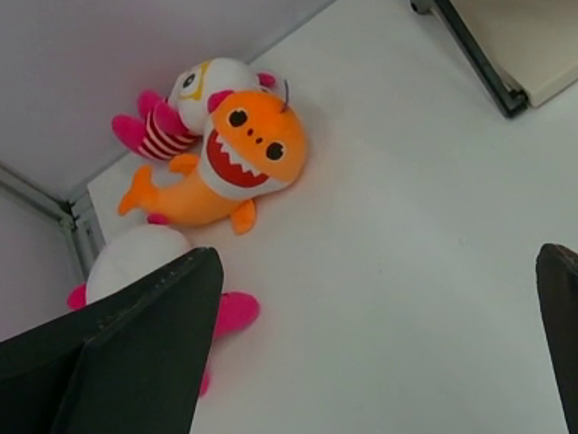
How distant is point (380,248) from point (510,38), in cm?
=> 27.7 cm.
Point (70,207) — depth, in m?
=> 0.911 m.
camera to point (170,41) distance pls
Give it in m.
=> 0.805 m.
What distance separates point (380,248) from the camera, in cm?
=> 60.6 cm.
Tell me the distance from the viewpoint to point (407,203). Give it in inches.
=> 24.2 in.
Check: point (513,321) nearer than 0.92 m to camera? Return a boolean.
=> True
